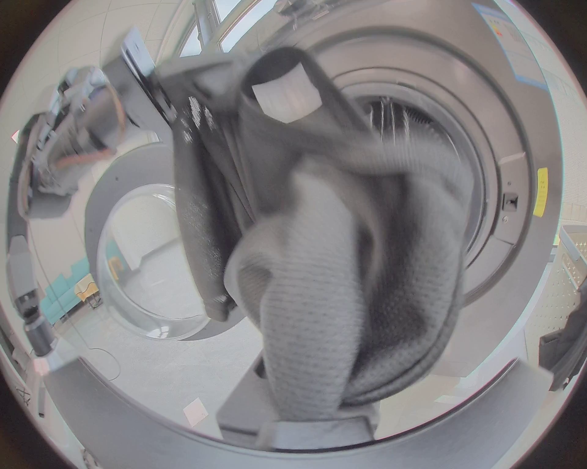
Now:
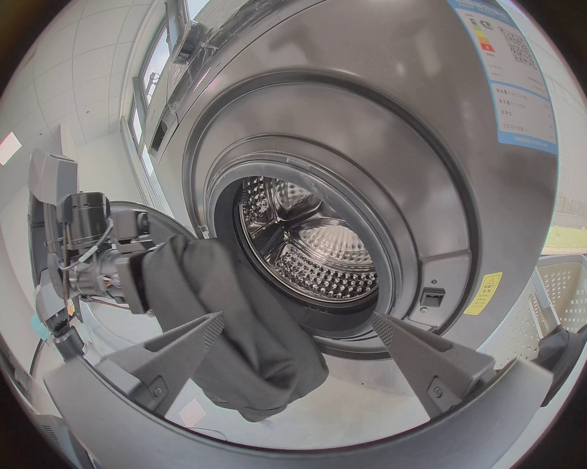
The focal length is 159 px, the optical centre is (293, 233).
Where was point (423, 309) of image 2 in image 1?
[505, 217]
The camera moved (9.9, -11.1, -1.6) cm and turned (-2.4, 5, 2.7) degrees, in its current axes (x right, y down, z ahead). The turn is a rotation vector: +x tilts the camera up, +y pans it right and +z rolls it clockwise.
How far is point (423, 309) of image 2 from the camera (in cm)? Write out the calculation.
In image 1: (505, 217)
Lens distortion: too large to triangulate
Estimated depth ≈ 12.6 cm
